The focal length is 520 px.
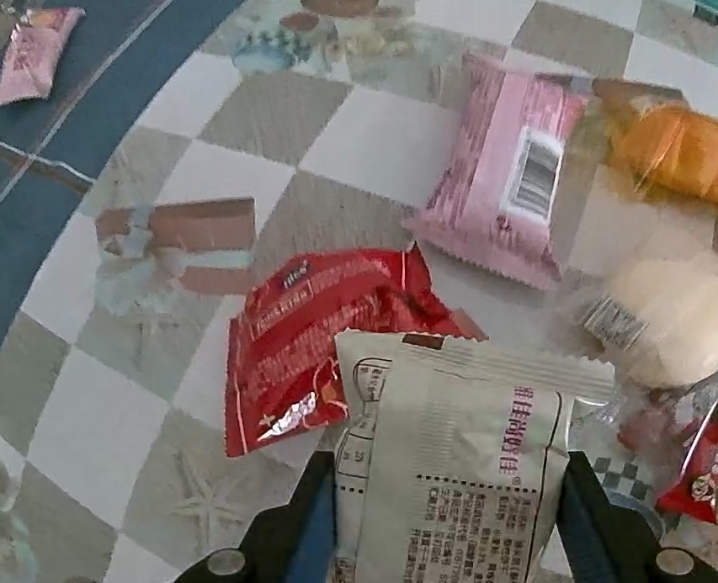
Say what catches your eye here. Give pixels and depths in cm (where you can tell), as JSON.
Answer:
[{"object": "small pink sachet", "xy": [29, 57]}, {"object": "round white bun", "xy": [676, 326], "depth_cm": 15.2}, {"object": "pink packet", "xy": [500, 165], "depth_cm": 19.0}, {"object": "red packet", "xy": [313, 352], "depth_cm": 16.6}, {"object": "orange bread", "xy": [705, 165], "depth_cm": 18.2}]

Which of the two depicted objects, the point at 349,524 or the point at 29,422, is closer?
the point at 349,524

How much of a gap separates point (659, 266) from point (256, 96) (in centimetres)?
21.9

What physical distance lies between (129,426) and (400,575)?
150 mm

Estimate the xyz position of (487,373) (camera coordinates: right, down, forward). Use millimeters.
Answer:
(28, 18, 109)

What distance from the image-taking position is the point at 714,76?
244 mm

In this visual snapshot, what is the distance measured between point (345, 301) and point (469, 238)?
59mm

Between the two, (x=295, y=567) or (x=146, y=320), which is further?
(x=146, y=320)

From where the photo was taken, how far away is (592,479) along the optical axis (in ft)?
0.308

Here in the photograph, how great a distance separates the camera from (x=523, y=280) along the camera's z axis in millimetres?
197

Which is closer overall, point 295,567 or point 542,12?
point 295,567

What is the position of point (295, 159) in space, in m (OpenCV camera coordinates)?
(-0.032, -0.064, 0.246)

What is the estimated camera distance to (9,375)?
0.733ft

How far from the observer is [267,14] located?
0.982ft

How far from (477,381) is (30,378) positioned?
0.225 metres

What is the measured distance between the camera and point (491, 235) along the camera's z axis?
19.3 centimetres

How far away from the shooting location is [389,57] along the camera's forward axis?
0.268 metres

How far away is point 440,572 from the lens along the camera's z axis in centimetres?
10.1
